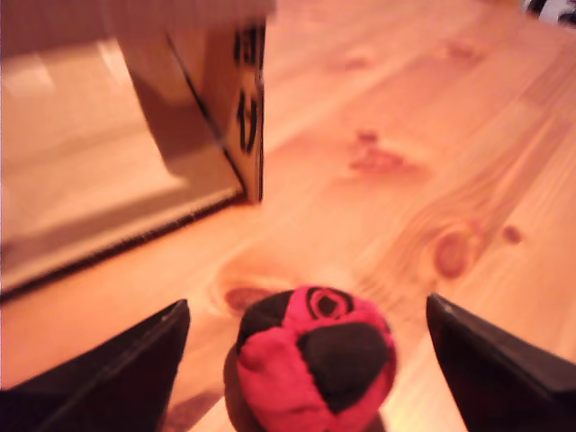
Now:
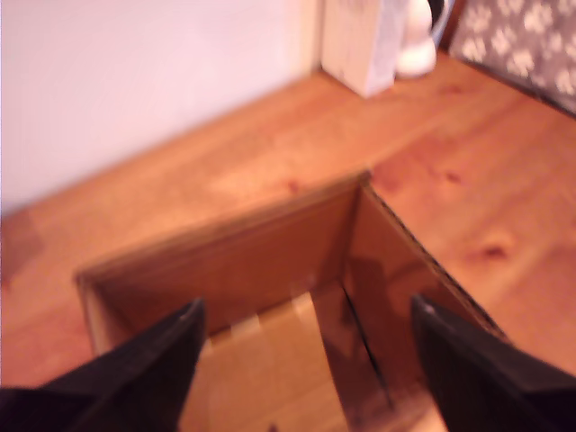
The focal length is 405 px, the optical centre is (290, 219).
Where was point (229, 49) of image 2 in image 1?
out of view
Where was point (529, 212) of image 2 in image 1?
[420, 29]
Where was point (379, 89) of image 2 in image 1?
out of view
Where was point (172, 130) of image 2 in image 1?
out of view
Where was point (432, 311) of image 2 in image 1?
on the gripper
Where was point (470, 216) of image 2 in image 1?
[355, 31]
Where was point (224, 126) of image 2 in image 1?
out of view
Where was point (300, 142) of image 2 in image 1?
out of view
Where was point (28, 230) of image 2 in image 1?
out of view
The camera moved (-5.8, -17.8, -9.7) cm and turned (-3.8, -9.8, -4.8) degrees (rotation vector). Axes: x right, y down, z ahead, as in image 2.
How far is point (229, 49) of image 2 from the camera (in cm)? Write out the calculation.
Same point in image 1: out of view, so can't triangulate
Estimated depth ≈ 52.4 cm
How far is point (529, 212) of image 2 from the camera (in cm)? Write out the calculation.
Same point in image 1: (420, 29)
Lens distortion: small
Corrected for the turn = (420, 29) rotated by (3.8, 9.8, 4.8) degrees = (527, -6)
Disparity in y = -6 - 212 = -218 px
Pixels from centre = -6 - 219 = -225 px
Depth = (focal length · move down - pixels from centre · move ahead) / disparity = (405 · (-17.8) - (-225) · (-9.7)) / (-218) = (-7209 - 2182.5) / (-218) = -9391.5 / (-218) = 43.1 cm
